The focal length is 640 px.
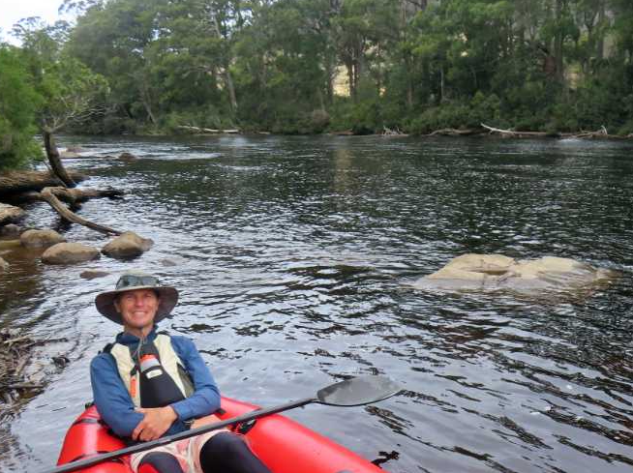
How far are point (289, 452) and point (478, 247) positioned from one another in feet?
23.4

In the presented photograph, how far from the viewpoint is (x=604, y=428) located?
162 inches

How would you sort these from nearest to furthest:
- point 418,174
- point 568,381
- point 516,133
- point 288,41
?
point 568,381
point 418,174
point 516,133
point 288,41

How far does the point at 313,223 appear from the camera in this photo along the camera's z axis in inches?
486

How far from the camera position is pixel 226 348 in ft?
20.1

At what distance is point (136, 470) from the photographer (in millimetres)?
3194

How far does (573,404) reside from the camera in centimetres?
448

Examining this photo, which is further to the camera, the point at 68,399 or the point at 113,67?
the point at 113,67

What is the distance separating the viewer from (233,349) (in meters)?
6.08

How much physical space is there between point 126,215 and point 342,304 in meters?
8.39

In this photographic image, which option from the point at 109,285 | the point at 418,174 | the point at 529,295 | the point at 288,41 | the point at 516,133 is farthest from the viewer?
the point at 288,41

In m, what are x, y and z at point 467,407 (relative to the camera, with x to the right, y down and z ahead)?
(1.12, 1.27, 4.59)

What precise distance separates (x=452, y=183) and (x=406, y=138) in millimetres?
20589

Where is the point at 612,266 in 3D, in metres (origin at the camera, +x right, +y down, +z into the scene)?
(3.96, 0.39, 8.19)

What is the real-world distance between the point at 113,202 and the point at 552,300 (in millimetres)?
12216

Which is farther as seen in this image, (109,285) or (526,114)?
(526,114)

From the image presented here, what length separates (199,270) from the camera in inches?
363

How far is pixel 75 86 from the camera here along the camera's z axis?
19395mm

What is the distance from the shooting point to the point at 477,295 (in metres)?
7.18

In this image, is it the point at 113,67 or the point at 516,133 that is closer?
the point at 516,133

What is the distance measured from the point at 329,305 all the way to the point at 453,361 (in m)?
2.11

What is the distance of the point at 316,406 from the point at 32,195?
46.5 feet

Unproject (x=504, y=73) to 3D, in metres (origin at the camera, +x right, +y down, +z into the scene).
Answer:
(11.27, -9.75, 37.89)
